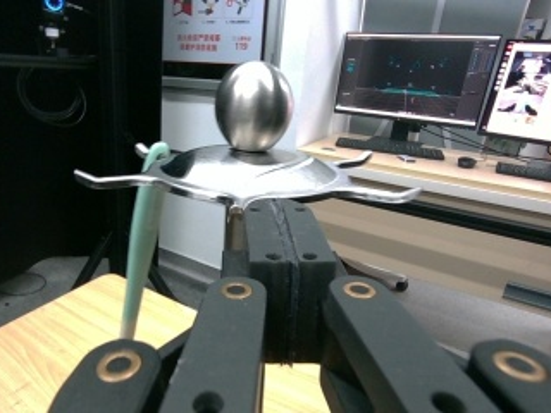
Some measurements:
Between pixel (142,62) and the disc at (248,176), the one that comes first in depth is the disc at (248,176).
Between pixel (507,176) and the ball at (253,105), the one that comes first in depth is the ball at (253,105).
Between pixel (205,255) and pixel (183,52), the one that comes first in depth is pixel (183,52).
